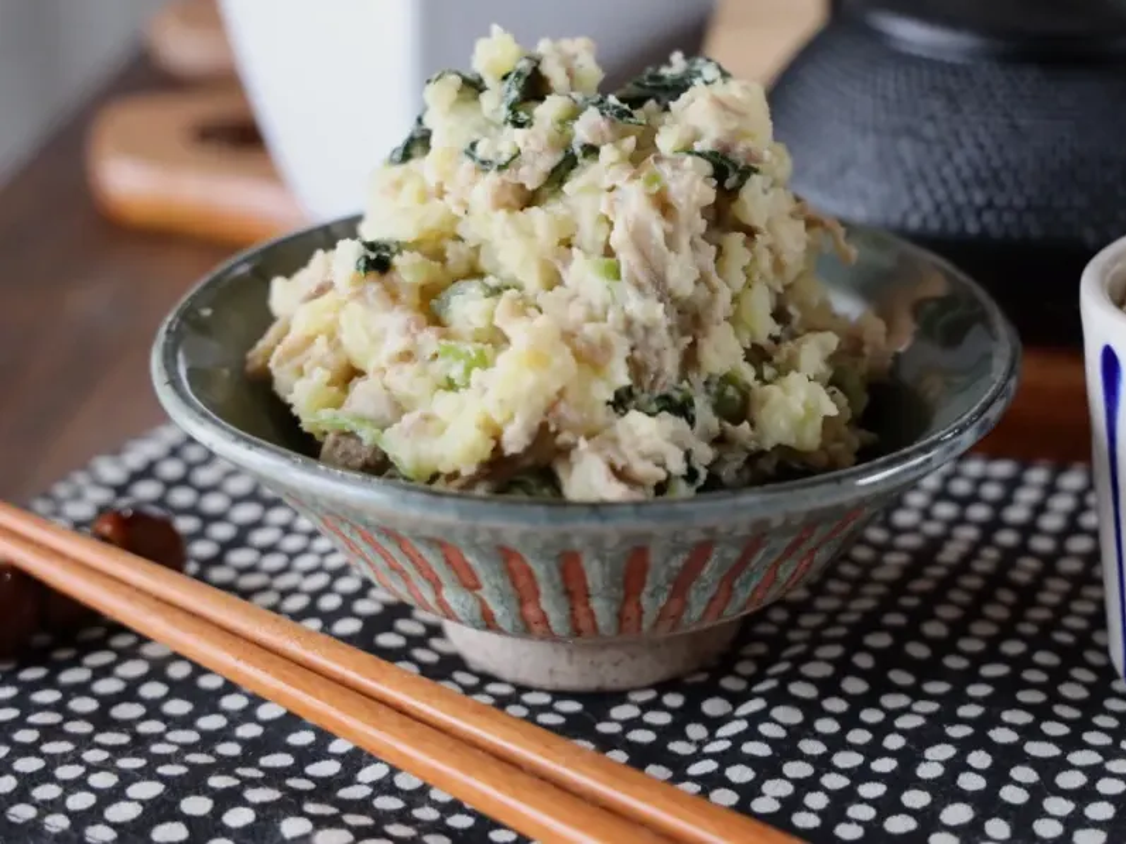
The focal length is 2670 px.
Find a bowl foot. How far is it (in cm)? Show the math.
Pixel: (591, 656)
Edge pixels: (458, 654), (724, 651)
Apparent span = sqrt((724 - 458)**2 + (654 - 651)**2) = 266 px
Real span ~ 4.6 cm
Depth = focal length * real span / apparent span = 2670 * 4.6 / 266 = 46.2 cm
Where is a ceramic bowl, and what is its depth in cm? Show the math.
Pixel: (603, 552)
Edge pixels: (180, 425), (992, 425)
Apparent span = 992 - 180 = 812 px
Real span ~ 13.5 cm
Depth = focal length * real span / apparent span = 2670 * 13.5 / 812 = 44.4 cm
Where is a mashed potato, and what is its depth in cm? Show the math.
Pixel: (577, 292)
Edge pixels: (271, 301), (873, 318)
Apparent span = sqrt((873 - 271)**2 + (318 - 301)**2) = 602 px
Real span ~ 10.0 cm
Depth = focal length * real span / apparent span = 2670 * 10.0 / 602 = 44.4 cm
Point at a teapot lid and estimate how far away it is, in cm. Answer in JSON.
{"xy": [1032, 0], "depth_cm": 54.6}
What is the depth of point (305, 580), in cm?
49.6
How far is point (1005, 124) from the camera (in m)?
0.533
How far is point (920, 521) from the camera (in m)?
0.517
